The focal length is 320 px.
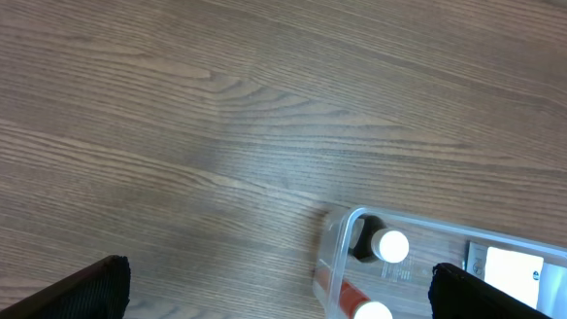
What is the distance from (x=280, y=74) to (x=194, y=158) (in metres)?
0.152

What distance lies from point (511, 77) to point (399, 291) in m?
0.356

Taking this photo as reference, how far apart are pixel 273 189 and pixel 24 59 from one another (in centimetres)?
32.6

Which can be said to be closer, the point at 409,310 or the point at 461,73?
the point at 409,310

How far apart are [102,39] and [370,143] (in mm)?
359

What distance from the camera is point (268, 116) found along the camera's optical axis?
402 millimetres

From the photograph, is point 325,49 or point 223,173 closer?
point 223,173

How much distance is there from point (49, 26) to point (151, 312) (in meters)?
0.355

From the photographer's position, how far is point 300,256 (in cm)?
39.6

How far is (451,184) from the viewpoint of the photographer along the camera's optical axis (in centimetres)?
44.2

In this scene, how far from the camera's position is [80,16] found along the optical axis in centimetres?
37.1

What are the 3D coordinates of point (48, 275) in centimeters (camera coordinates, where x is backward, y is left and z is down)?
(-34.3, 26.2, 12.9)

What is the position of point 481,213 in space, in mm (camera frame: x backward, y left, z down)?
(-447, -280, 76)

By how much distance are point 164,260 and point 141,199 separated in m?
0.076

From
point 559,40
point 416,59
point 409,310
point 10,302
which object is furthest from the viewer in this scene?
point 559,40

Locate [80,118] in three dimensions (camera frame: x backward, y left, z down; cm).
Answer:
(-36.2, 23.7, -4.8)

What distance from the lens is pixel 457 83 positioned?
45.6 centimetres

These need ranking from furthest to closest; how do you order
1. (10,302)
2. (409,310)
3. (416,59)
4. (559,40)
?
(559,40) > (416,59) > (409,310) > (10,302)

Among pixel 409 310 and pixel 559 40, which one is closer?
pixel 409 310

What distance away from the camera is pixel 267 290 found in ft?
1.262

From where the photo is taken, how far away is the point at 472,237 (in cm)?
44.0

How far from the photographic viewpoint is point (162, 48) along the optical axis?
1.264 ft

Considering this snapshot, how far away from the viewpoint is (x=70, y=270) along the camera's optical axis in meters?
0.347
